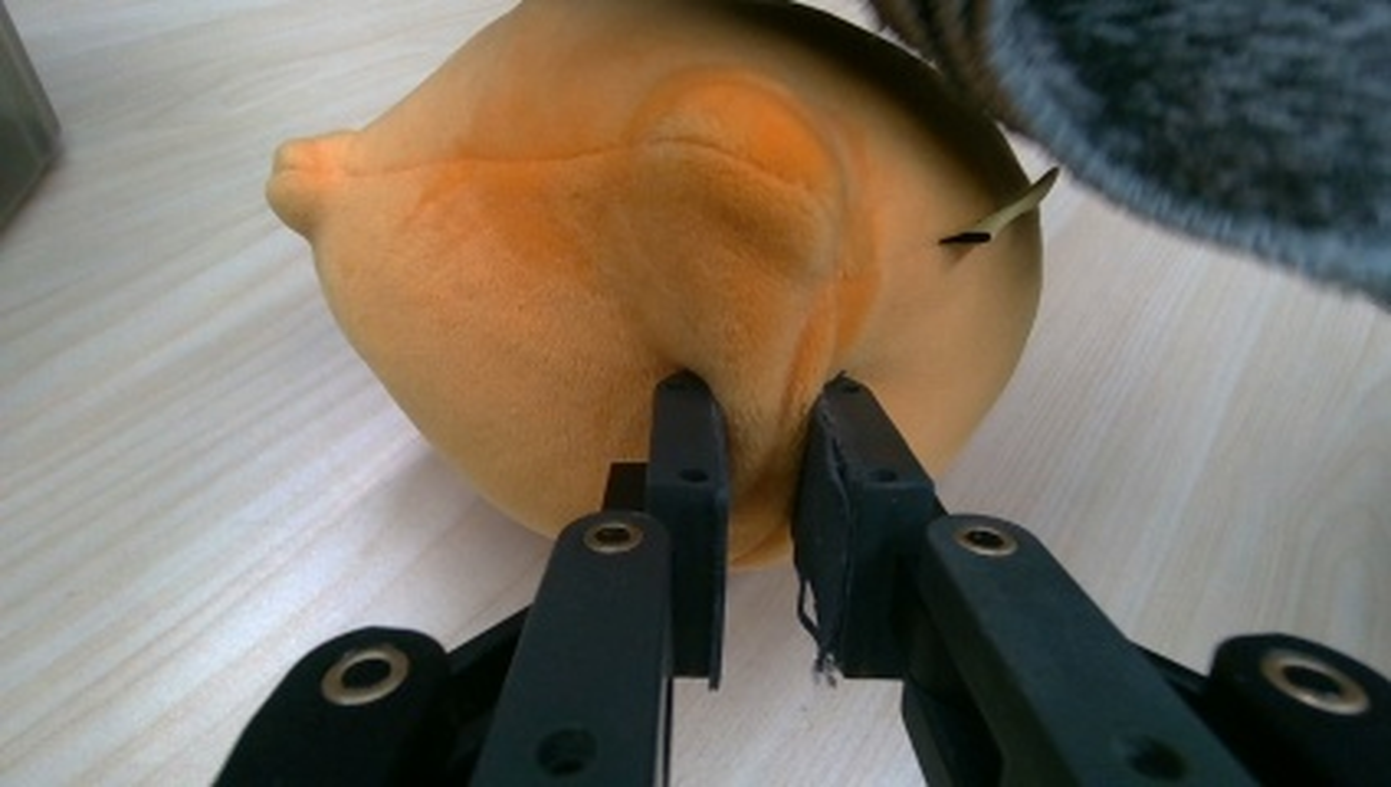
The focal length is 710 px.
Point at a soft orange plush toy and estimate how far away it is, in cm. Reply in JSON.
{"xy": [657, 191], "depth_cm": 8.8}
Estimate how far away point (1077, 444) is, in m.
0.223
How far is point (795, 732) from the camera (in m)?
0.156
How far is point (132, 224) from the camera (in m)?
0.208
